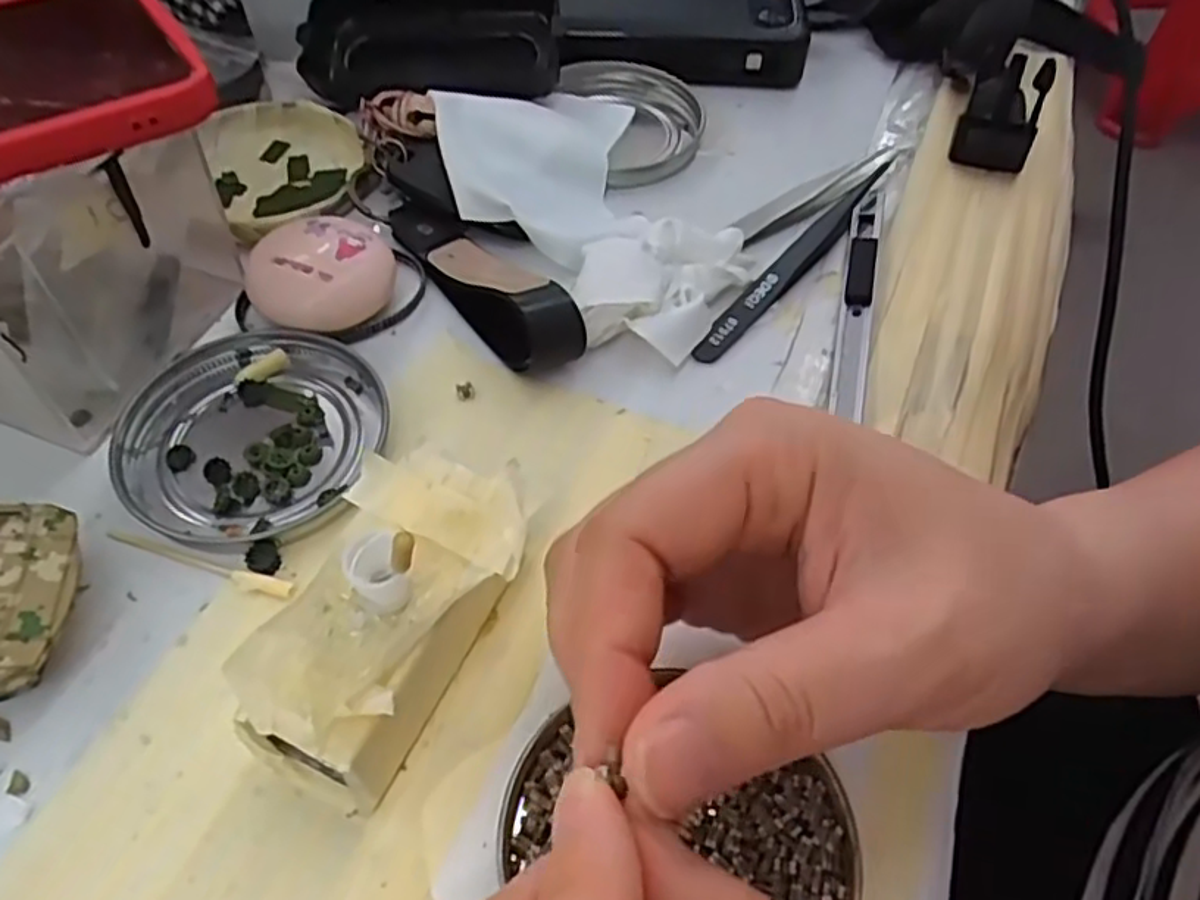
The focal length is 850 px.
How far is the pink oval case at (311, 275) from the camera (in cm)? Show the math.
Edges: (244, 276), (396, 276)
Physical size parallel to the image plane ~ 5.2 cm
Size in the image = 396 - 244 = 152 px
Distance from the camera = focal length * physical size / size in the image = 850 * 5.2 / 152 = 29.1 cm
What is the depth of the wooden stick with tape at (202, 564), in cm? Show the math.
Edges: (108, 534), (292, 593)
Physical size parallel to the image plane ~ 5.4 cm
Size in the image = sqrt((292 - 108)**2 + (593 - 534)**2) = 193 px
Distance from the camera = focal length * physical size / size in the image = 850 * 5.4 / 193 = 23.8 cm
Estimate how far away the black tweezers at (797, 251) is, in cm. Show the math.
Edges: (893, 160), (694, 358)
Physical size parallel to the image plane ~ 10.4 cm
Size in the image = sqrt((893 - 694)**2 + (358 - 160)**2) = 281 px
Distance from the camera = focal length * physical size / size in the image = 850 * 10.4 / 281 = 31.5 cm
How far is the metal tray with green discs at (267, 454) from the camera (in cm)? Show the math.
Edges: (108, 440), (386, 440)
Physical size parallel to the image plane ~ 8.6 cm
Size in the image = 386 - 108 = 278 px
Distance from the camera = focal length * physical size / size in the image = 850 * 8.6 / 278 = 26.3 cm
